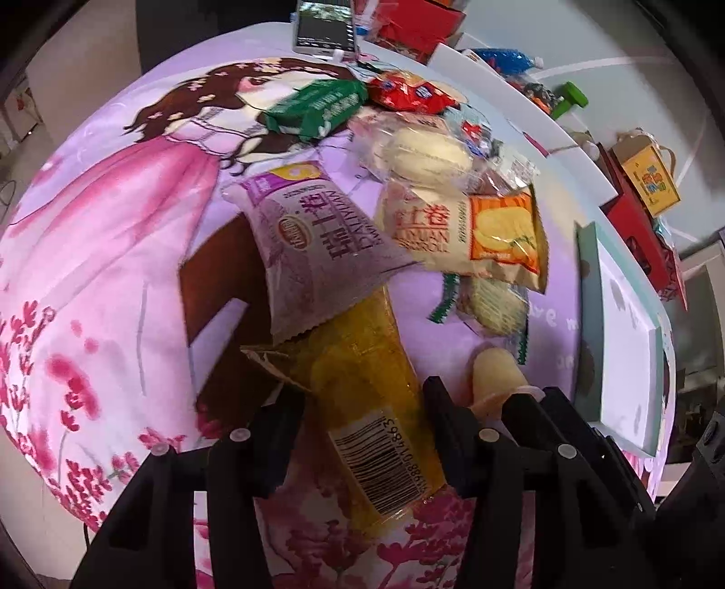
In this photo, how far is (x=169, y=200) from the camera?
0.431 feet

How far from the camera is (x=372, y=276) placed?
10.4 centimetres

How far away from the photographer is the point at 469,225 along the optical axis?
4.89 inches

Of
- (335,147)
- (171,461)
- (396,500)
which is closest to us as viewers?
(171,461)

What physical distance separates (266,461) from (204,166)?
0.174m

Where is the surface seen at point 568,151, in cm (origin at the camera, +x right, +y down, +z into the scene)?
(35.4, -27.4, 31.5)

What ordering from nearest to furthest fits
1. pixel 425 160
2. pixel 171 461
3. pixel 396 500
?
1. pixel 171 461
2. pixel 396 500
3. pixel 425 160

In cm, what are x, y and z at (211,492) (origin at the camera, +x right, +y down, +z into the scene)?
(-3.7, 4.5, 5.1)

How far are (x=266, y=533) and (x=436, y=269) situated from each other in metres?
0.166

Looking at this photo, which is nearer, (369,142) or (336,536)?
(336,536)

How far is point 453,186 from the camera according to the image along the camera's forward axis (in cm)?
16.2

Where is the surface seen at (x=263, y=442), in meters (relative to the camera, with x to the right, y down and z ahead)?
(-0.030, 0.039, 0.074)

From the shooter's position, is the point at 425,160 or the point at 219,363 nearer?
the point at 219,363

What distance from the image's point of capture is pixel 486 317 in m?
0.153

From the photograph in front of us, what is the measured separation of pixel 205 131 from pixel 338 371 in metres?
0.195

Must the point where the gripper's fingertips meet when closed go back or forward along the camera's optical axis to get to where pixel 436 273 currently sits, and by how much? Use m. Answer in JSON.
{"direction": "forward", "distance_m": 0.039}

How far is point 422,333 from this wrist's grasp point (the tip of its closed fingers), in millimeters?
50

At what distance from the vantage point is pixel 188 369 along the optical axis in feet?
0.377

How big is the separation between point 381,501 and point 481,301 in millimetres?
119

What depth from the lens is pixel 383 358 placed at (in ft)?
0.339

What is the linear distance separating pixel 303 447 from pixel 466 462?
82mm

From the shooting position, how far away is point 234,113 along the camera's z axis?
161 millimetres

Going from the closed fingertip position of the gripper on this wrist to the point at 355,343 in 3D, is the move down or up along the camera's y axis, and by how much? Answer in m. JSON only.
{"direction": "up", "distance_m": 0.023}

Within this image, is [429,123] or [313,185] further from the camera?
[429,123]

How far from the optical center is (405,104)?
17.8 centimetres

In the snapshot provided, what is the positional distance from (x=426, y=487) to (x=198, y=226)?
0.171m

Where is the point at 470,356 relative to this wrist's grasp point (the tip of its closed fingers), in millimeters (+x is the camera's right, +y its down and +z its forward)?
(69, -7, 33)
